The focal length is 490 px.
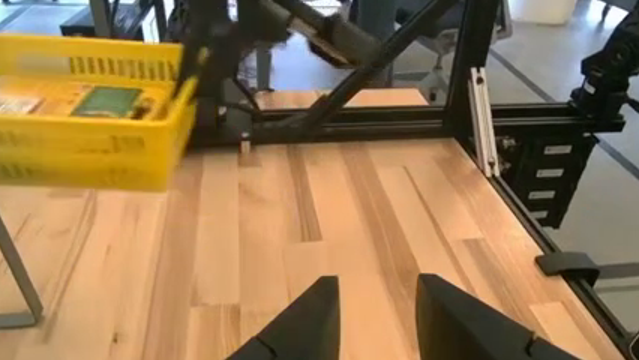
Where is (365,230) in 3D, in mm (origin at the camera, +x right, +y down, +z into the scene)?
(51, 56, 534)

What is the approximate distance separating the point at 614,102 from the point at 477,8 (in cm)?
29.2

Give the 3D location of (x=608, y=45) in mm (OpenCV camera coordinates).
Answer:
(426, -198, 708)

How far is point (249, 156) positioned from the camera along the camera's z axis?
66.4cm

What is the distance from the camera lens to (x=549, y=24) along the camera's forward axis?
4.22m

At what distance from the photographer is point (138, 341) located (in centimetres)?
40.0

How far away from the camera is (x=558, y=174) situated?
77.3cm

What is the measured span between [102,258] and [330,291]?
44.9cm

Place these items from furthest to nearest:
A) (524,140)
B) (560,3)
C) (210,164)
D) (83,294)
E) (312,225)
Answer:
(560,3), (524,140), (210,164), (312,225), (83,294)

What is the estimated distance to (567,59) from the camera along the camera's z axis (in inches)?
138.32

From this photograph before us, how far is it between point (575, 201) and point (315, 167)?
187.2cm

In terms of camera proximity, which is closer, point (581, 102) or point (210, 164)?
point (210, 164)

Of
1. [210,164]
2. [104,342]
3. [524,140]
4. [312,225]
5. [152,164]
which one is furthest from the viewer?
[524,140]

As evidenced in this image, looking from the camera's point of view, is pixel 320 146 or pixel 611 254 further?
pixel 611 254

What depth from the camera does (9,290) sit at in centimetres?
44.5

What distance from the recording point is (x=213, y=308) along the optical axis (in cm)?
43.2

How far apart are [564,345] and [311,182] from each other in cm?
33.7

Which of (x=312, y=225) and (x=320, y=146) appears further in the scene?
(x=320, y=146)

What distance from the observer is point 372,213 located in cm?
55.9

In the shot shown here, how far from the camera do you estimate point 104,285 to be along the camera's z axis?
0.45 m

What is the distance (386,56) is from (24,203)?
0.47 meters

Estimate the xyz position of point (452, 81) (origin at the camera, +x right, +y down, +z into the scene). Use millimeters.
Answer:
(189, -138, 691)

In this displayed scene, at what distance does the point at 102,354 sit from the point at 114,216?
19.3 centimetres
